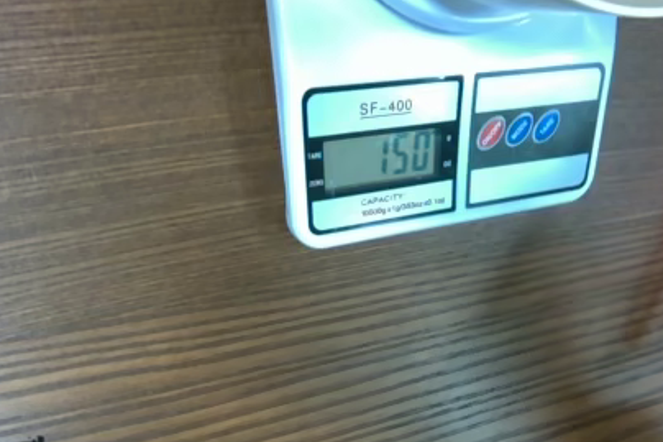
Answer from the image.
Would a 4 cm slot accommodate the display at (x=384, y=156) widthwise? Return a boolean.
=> true
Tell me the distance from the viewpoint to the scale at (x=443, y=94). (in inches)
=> approximately 8.2 in
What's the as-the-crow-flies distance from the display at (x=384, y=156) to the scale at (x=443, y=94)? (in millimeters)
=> approximately 33 mm
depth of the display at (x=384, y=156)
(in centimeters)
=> approximately 21.0 cm
